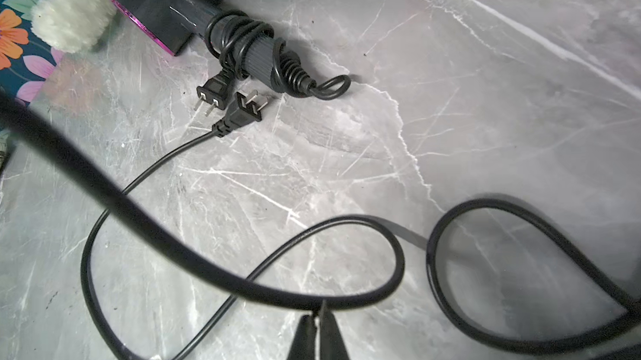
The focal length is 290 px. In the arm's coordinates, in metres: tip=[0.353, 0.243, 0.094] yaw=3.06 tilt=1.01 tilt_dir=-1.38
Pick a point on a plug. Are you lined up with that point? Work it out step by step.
Plug: pixel (212, 94)
Going straight down, the gripper lands at: (367, 329)
Error right in the image ≈ -0.121 m
Error up in the image ≈ 0.175 m
Image right, in the arm's axes = (cos(yaw), sin(yaw)) = (cos(3.06), sin(3.06)) = (-0.997, 0.082)
Image up, in the arm's axes = (-sin(yaw), cos(yaw)) = (-0.082, -0.997)
Move = error right × image right + error up × image up = -0.121 × (-0.997, 0.082) + 0.175 × (-0.082, -0.997) = (0.106, -0.184) m
Target = tip + move = (0.353, 0.243) + (0.106, -0.184) = (0.459, 0.059) m
Length of the move = √(0.106² + (-0.184)²) = 0.212 m
Lined up (within 0.02 m)? 0.212 ≥ 0.02, so no
